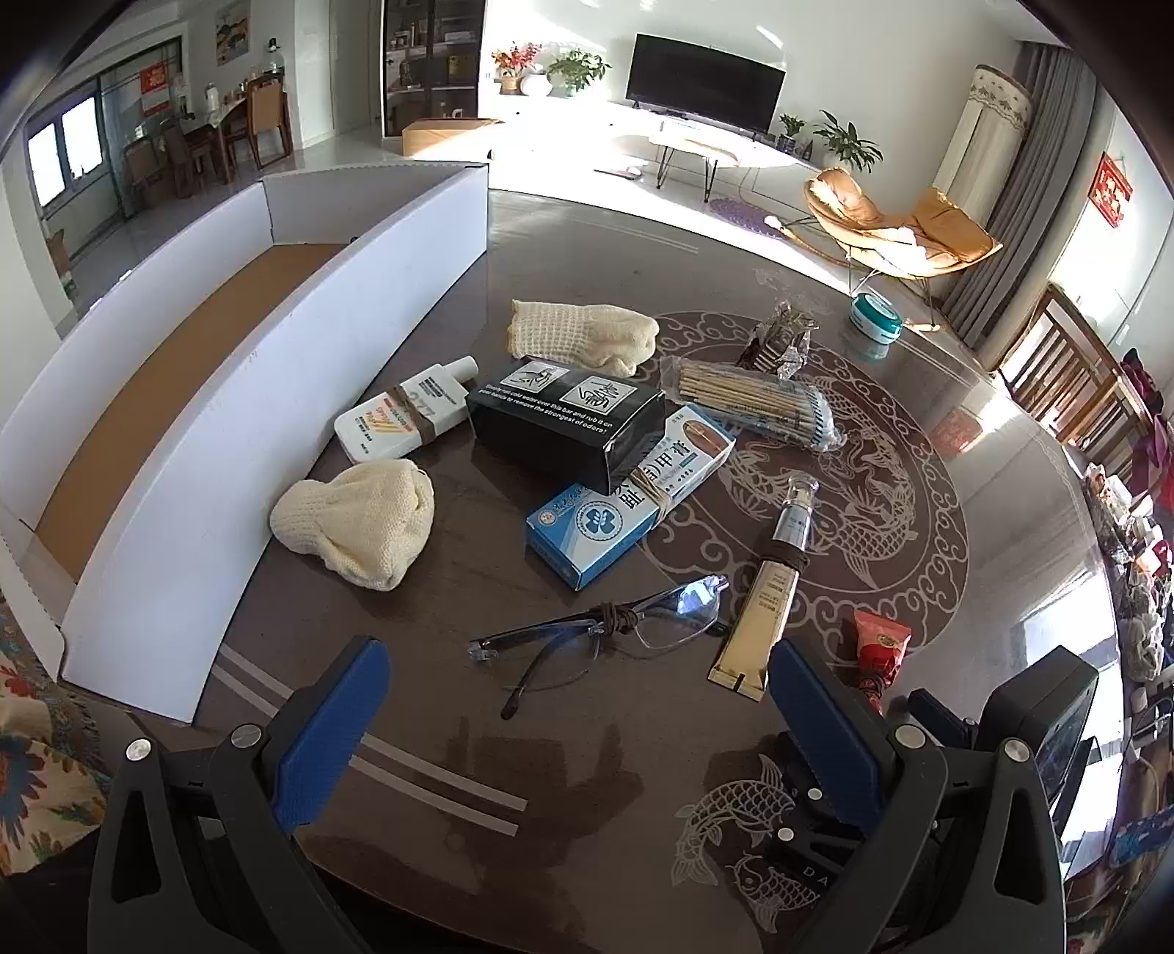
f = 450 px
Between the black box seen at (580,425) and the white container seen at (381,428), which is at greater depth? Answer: The white container
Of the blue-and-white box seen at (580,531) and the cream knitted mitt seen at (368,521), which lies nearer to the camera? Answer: The cream knitted mitt
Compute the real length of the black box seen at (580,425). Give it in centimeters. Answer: 11.0 cm
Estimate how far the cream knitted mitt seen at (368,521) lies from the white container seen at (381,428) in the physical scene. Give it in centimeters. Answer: 9.1 cm
